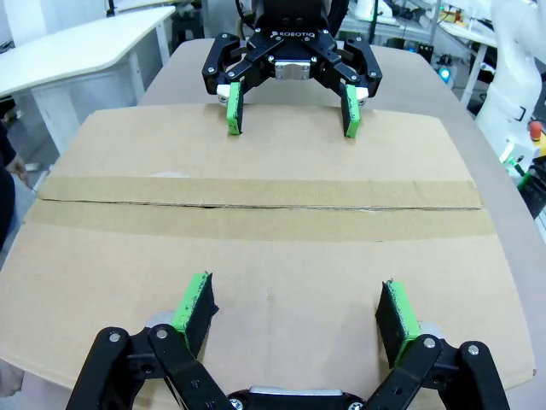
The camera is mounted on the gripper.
Q: pixel (183, 232) vs pixel (462, 68), which is further away
A: Pixel (462, 68)
Q: please estimate depth for pixel (142, 194)
Use cm.
A: 19.3 cm
Q: Distance, pixel (227, 164) to pixel (183, 232) in cm?
A: 6.2 cm
